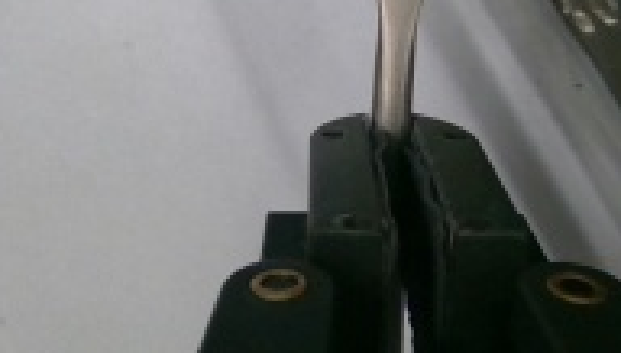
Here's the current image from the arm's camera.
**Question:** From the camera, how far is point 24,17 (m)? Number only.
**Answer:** 0.167

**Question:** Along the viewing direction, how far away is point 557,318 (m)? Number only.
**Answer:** 0.065

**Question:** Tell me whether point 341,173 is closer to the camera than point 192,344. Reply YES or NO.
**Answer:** YES

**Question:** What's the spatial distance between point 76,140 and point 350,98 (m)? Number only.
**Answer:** 0.064

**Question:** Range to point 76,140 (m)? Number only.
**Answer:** 0.163

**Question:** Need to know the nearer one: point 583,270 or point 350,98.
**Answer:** point 583,270

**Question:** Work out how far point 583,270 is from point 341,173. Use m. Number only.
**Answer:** 0.030

